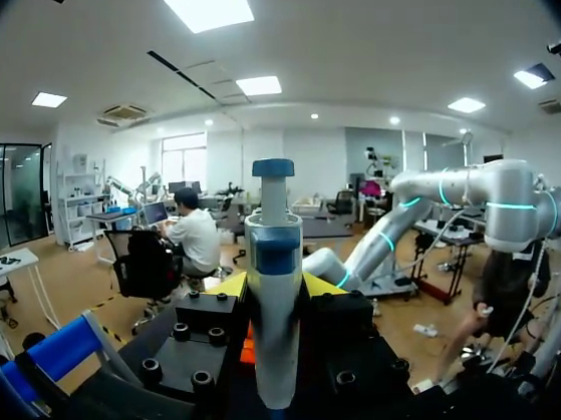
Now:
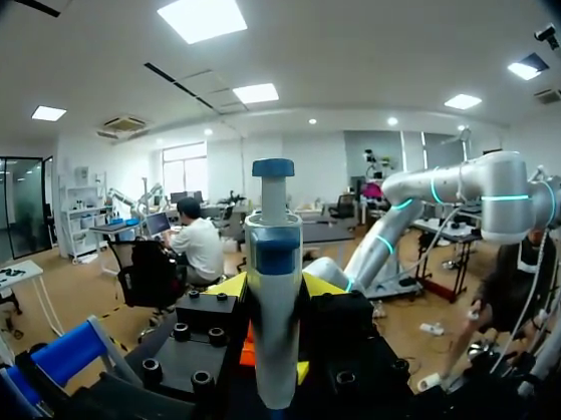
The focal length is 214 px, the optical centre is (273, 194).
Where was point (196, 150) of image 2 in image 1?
[196, 141]
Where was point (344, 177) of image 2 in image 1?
[343, 174]
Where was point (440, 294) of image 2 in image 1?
[434, 295]
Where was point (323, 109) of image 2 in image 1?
[326, 105]
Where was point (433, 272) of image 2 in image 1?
[428, 273]
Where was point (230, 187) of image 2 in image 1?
[229, 179]
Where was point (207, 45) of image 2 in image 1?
[212, 35]
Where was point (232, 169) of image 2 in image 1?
[231, 161]
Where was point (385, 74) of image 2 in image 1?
[390, 73]
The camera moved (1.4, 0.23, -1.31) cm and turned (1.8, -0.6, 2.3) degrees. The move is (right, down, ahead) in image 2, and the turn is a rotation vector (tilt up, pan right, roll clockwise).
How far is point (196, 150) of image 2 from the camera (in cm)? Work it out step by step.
Match in image 1: (196, 141)
Lens distortion: too large to triangulate
Estimated depth ~ 551.3 cm
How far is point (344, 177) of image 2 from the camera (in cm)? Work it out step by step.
Match in image 1: (343, 174)
Lens distortion: small
Without the rotation = (343, 174) rotated by (-1.8, 0.6, -2.3) degrees = (345, 178)
Parallax in x = 345 - 344 = 1 px, too small to triangulate
Estimated depth ~ 513.3 cm
